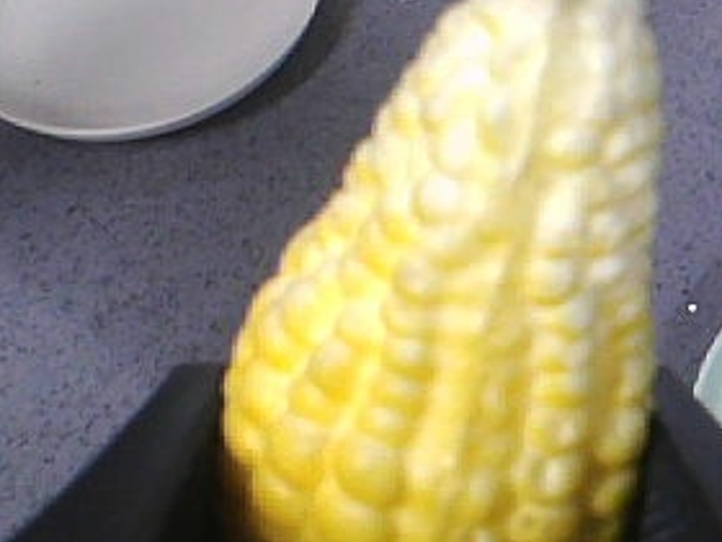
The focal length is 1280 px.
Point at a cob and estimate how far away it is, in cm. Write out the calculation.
Pixel: (437, 388)
Opposite edges: (232, 361), (648, 402)
Apparent size = √((648 − 232)² + (402 − 361)²) = 418 px
True size ≈ 3.5 cm
Depth = focal length × true size ÷ apparent size = 1280 × 3.5 ÷ 418 = 10.7 cm
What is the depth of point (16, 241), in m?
0.610
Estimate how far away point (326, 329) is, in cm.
10.4
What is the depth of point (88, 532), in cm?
8.7
